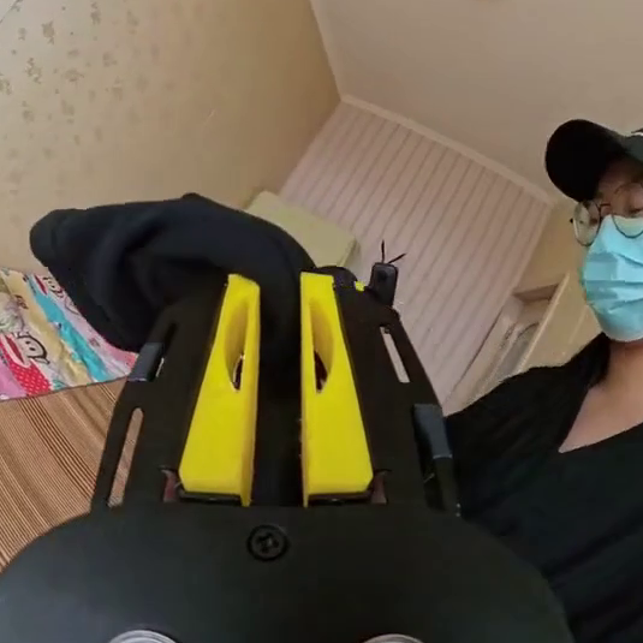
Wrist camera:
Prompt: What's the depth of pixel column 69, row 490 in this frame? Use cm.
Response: about 64.6cm

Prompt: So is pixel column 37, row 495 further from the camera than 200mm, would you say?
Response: yes

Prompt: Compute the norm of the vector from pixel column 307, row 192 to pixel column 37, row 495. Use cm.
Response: about 265.0cm

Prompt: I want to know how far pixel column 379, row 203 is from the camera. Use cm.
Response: about 257.6cm

